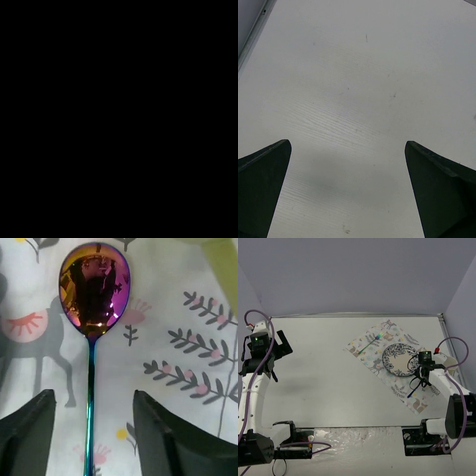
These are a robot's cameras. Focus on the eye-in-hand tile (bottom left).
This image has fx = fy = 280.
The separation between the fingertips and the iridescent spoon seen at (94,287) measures 2.3 in.
